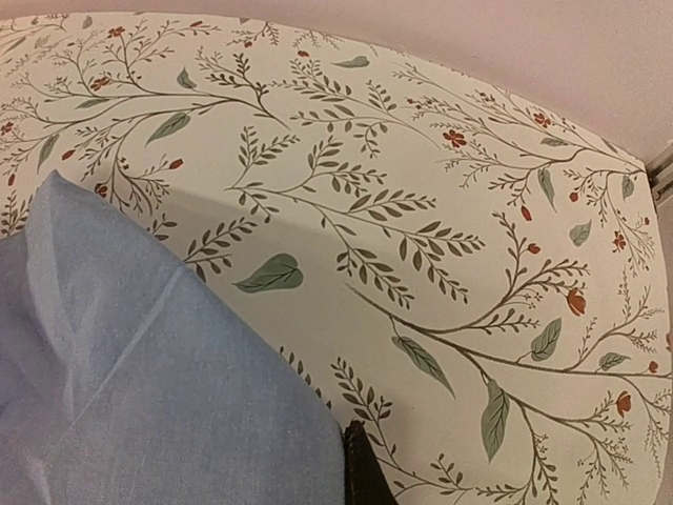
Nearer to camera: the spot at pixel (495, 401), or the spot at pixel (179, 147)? The spot at pixel (495, 401) is nearer the lens.
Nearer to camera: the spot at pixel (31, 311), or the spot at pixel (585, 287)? The spot at pixel (31, 311) is nearer the lens.
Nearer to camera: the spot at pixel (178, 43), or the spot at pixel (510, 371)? The spot at pixel (510, 371) is nearer the lens.
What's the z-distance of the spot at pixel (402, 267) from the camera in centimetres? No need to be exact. That's 18 centimeters.
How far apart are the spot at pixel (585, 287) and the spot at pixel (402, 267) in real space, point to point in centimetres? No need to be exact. Roughly 12 centimeters in a straight line.
